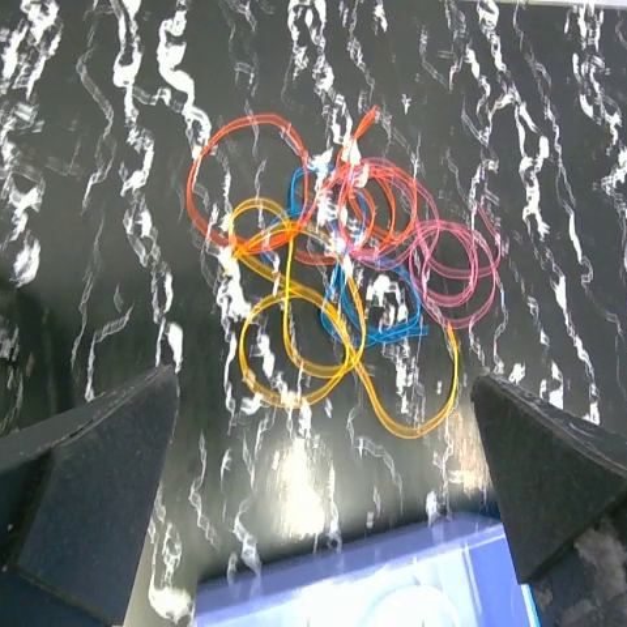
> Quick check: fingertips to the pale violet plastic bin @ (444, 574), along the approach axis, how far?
Around 2.7 cm to go.
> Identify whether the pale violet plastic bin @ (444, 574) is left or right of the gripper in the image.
Right for the pale violet plastic bin @ (444, 574).
